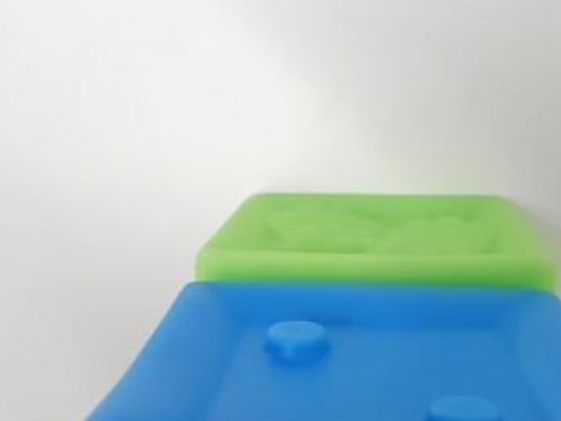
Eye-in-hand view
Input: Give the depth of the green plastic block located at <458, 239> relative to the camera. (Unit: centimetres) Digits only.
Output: 12.7
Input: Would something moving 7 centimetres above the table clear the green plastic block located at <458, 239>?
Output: yes
